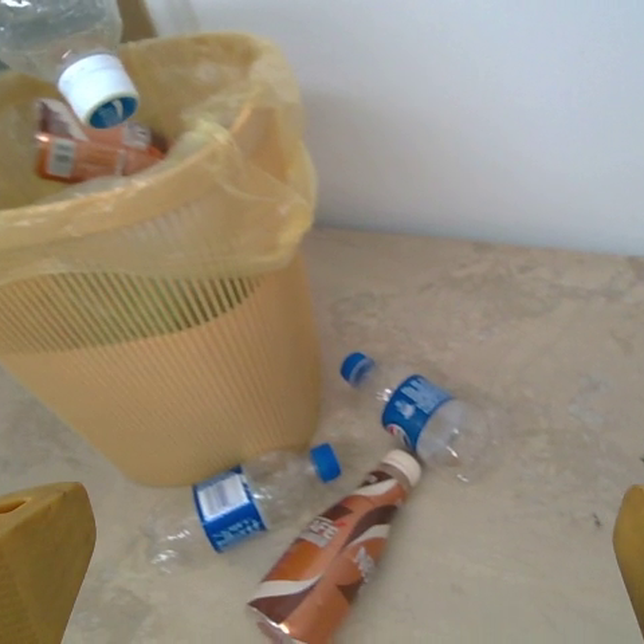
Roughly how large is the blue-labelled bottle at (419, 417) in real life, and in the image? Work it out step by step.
True size: about 15.2 cm
Edge pixels: (341, 373), (490, 458)
Apparent size = sqrt((490 - 341)^2 + (458 - 373)^2) = 172 px
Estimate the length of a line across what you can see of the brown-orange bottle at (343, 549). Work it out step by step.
True size: about 5.5 cm
Edge pixels: (308, 526), (374, 570)
Apparent size = sqrt((374 - 308)^2 + (570 - 526)^2) = 79 px
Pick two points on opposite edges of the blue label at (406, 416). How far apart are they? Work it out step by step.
True size: about 5.4 cm
Edge pixels: (393, 435), (431, 383)
Apparent size = sqrt((431 - 393)^2 + (435 - 383)^2) = 64 px
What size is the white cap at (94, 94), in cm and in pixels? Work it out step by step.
True size: about 3.0 cm
Edge pixels: (71, 108), (128, 75)
Apparent size = sqrt((128 - 71)^2 + (108 - 75)^2) = 66 px
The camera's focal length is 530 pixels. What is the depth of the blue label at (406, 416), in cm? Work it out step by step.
Depth = focal length * true size / apparent size = 530 * 5.4 / 64 = 44.7 cm
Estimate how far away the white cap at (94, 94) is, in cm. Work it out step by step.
Depth = focal length * true size / apparent size = 530 * 3.0 / 66 = 24.1 cm
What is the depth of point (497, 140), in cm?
57.6
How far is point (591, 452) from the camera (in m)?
0.437
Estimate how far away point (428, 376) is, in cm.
52.2
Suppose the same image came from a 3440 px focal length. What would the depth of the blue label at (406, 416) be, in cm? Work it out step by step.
Depth = focal length * true size / apparent size = 3440 * 5.4 / 64 = 290.2 cm
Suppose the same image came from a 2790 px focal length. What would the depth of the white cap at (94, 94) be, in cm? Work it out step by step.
Depth = focal length * true size / apparent size = 2790 * 3.0 / 66 = 126.8 cm
